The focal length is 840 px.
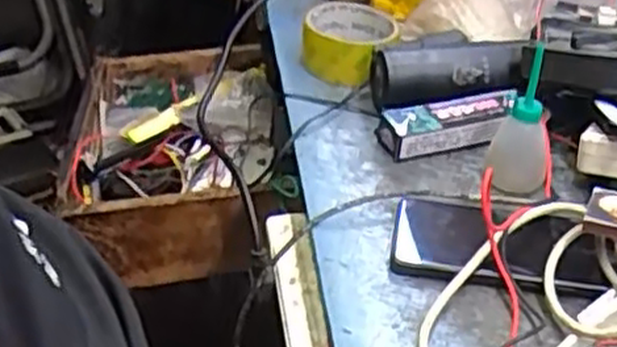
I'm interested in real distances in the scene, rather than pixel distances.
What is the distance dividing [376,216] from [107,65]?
21.89 inches

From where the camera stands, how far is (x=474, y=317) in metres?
0.523

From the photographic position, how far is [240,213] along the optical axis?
78.6 centimetres

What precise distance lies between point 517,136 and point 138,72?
0.571 metres

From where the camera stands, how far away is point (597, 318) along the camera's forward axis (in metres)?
0.527

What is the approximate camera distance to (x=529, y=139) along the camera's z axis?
0.625m

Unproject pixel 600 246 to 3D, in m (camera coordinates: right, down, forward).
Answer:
(0.194, 0.048, 0.532)

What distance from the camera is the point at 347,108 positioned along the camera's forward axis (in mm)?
736

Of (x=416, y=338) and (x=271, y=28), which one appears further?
(x=271, y=28)

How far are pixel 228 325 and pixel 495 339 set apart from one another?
0.381m

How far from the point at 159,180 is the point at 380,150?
0.866 feet

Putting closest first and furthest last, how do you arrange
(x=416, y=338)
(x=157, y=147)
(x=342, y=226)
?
(x=416, y=338), (x=342, y=226), (x=157, y=147)

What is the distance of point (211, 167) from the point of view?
83.8cm

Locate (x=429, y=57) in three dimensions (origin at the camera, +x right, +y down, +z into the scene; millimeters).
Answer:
(105, -100, 721)

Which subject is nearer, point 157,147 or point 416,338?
point 416,338

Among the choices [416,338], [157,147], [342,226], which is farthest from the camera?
[157,147]

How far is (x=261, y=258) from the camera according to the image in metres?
0.597

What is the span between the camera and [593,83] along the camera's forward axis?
641 mm

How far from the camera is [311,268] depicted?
60.6cm

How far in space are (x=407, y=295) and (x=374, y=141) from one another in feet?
0.632

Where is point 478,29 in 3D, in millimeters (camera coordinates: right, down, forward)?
(168, -143, 821)

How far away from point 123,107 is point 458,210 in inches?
20.02
